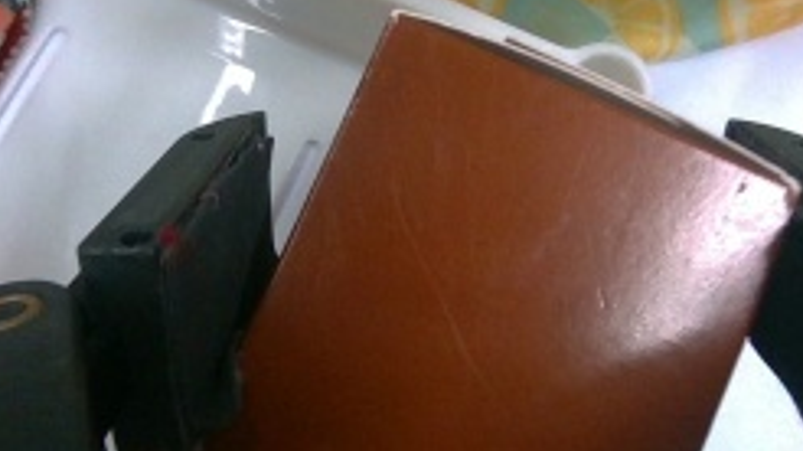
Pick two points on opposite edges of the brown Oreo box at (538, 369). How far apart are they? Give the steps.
True size: about 4.7 cm
Endpoints: (281, 266), (702, 435)
Apparent size = sqrt((702 - 281)^2 + (435 - 266)^2) = 454 px
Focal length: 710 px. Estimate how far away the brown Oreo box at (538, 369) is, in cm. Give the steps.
Distance from the camera = focal length * true size / apparent size = 710 * 4.7 / 454 = 7.4 cm
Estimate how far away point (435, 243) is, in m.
0.073
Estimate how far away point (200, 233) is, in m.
0.074
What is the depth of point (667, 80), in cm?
16.5
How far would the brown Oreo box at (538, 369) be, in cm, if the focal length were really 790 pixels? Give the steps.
Distance from the camera = focal length * true size / apparent size = 790 * 4.7 / 454 = 8.2 cm
